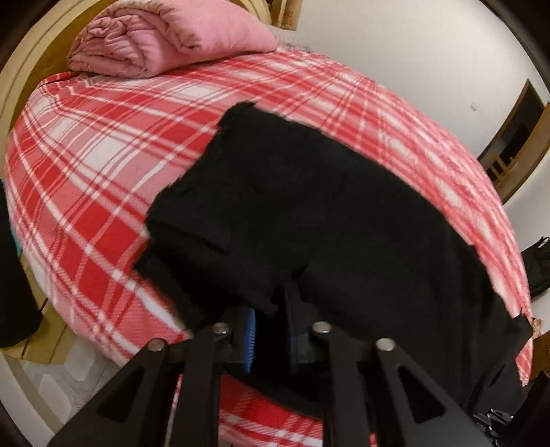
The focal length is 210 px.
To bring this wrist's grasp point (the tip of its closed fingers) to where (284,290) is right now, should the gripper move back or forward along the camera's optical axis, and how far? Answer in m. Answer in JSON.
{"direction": "back", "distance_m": 0.028}

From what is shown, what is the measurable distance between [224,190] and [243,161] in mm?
24

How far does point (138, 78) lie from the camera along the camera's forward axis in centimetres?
26.0

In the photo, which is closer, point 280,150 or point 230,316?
point 230,316

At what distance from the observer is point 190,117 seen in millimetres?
208

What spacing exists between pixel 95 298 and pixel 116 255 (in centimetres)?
4.0

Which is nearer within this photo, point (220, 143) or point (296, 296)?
point (296, 296)

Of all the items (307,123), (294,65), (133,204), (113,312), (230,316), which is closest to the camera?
(230,316)

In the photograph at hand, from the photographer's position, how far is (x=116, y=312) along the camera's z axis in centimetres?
11.6

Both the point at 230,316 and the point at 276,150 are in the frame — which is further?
the point at 276,150

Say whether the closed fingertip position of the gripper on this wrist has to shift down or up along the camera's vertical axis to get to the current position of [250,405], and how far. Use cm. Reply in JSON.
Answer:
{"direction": "down", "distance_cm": 7.9}

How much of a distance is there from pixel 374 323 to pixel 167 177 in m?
0.195

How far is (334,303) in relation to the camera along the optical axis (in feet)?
0.380

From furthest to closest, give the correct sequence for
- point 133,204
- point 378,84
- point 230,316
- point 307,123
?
point 378,84
point 307,123
point 133,204
point 230,316

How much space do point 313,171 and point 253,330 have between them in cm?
10.5

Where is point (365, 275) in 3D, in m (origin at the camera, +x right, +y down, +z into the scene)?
(0.063, 0.027, 0.126)

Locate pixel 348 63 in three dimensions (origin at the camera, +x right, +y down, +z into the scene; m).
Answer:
(0.689, -1.484, 1.276)

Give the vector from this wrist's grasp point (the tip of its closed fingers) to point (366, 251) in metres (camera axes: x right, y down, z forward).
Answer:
(0.066, -0.023, 0.001)

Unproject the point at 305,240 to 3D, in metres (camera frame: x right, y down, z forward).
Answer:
(0.022, 0.004, 0.125)

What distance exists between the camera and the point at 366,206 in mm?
138

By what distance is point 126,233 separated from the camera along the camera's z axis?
0.137m

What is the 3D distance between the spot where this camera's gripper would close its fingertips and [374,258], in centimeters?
7.5

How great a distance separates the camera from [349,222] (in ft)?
0.440

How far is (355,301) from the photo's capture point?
4.63 inches

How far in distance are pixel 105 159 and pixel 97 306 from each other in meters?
0.146

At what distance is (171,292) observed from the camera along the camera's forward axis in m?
0.120

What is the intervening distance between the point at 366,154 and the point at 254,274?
250 millimetres
